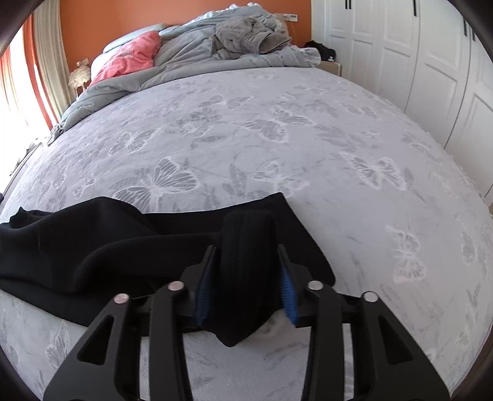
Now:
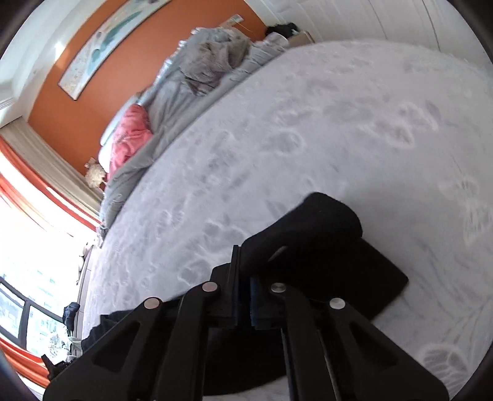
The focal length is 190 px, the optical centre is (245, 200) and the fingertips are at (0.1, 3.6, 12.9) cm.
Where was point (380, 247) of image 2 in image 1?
[318, 242]
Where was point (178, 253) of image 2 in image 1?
[123, 174]
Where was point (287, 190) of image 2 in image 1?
[253, 165]
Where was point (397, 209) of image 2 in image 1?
[343, 223]
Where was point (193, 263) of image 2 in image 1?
[134, 188]
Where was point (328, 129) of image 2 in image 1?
[313, 140]
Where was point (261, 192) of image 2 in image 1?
[229, 156]
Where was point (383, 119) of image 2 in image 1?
[363, 158]
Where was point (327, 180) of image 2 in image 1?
[293, 174]
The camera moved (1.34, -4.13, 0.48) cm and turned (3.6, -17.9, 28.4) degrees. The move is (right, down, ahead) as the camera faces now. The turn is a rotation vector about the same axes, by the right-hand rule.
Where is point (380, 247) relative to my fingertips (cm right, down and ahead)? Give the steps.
Same point in image 1: (318, 242)
Lens distortion: too large to triangulate
Depth ≈ 14.0 cm
Right of the camera ≈ 12.6 cm
Down from the camera ≈ 4.4 cm
Offset = (right, down, depth) - fingertips = (12.6, 4.4, 14.0) - (0.1, 3.6, 12.9) = (12.5, 0.8, 1.1) cm
Would the fingertips close on that exact spot? no
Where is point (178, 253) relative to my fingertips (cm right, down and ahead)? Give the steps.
Same point in image 1: (123, 174)
Lens distortion: large, but it mostly cancels out here
With the camera's turn undone = (123, 174) rotated by (-3.6, 17.9, -28.4) degrees = (197, 228)
Parallax in y = 228 - 253 = -25 px
Pixels from centre = 228 - 200 = 28 px
Depth = (focal length * move down - pixels from centre * move ahead) / parallax = (190 * (-4.13) - 28 * 0.48) / (-25) = (-784.7 - 13.44) / (-25) = -798.14 / (-25) = 31.9 cm
Right of the camera ≈ -12.0 cm
Down from the camera ≈ 9.6 cm
Offset = (right, down, depth) - fingertips = (-12.0, 9.6, 31.9) - (0.1, 3.6, 12.9) = (-12.1, 6.0, 19.0) cm
Would the fingertips close on that exact spot? no
